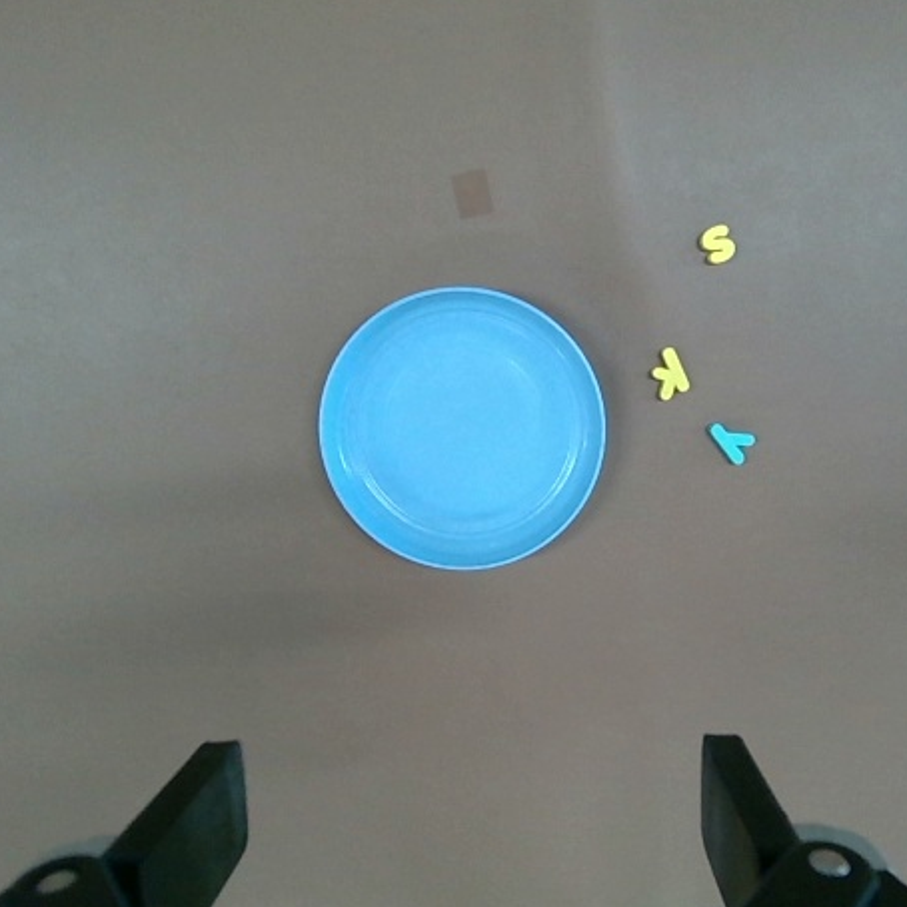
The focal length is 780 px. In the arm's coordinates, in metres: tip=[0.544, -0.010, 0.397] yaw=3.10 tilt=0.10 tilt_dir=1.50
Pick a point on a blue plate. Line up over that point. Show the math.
Blue plate: at (464, 426)
Where the gripper would land: (512, 440)
Error right in the image: about -0.034 m
Error up in the image: about 0.011 m
Image right, in the arm's axes = (cos(yaw), sin(yaw)) = (cos(3.10), sin(3.10)) = (-0.999, 0.042)
Image up, in the arm's axes = (-sin(yaw), cos(yaw)) = (-0.042, -0.999)
Move = error right * image right + error up * image up = -0.034 * (-0.999, 0.042) + 0.011 * (-0.042, -0.999) = (0.034, -0.012) m
New position = tip + move = (0.544, -0.010) + (0.034, -0.012) = (0.578, -0.022) m
Distance to move = sqrt(0.034^2 + (-0.012)^2) = 0.036 m
Already lined up (within 0.02 m)? 0.036 >= 0.02, so no
